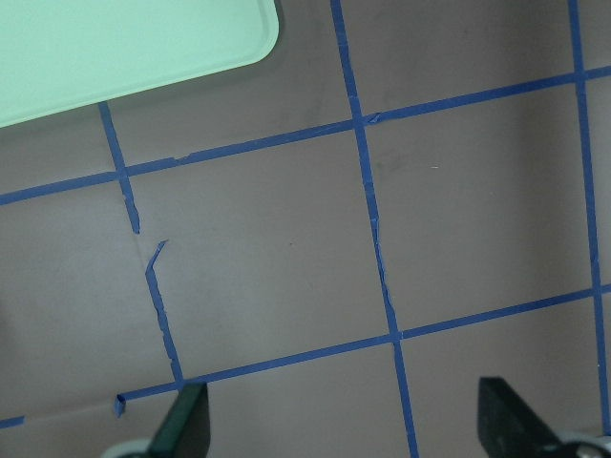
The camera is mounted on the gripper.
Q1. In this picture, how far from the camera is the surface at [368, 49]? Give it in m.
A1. Maybe 0.439 meters.

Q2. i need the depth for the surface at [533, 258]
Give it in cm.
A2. Depth: 49.3 centimeters.

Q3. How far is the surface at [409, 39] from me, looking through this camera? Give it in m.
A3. The depth is 0.440 meters.

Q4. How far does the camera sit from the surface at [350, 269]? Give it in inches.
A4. Depth: 18.9 inches.

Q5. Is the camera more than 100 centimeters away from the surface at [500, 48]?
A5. no

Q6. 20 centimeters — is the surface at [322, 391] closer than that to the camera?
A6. no

